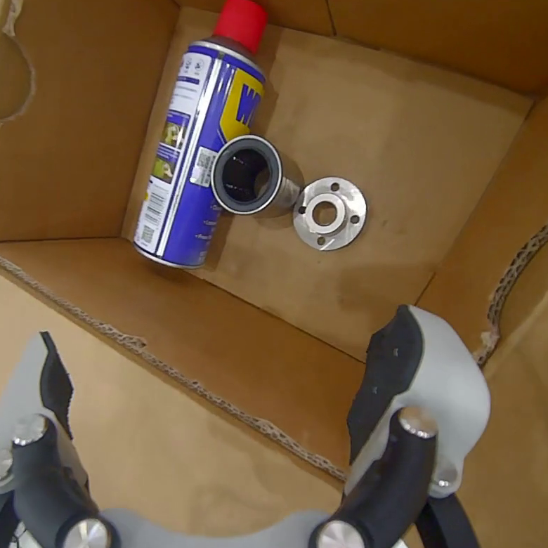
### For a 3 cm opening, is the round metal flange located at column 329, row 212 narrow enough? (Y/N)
N.

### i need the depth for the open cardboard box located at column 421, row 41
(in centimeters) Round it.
Approx. 20 cm.

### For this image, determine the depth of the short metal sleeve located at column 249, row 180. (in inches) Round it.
Approx. 10 in.

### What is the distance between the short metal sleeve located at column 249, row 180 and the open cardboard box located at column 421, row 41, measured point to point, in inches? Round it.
Approx. 6 in.

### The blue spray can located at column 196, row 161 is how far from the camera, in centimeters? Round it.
Approx. 25 cm.

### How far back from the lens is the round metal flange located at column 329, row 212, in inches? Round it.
Approx. 11 in.

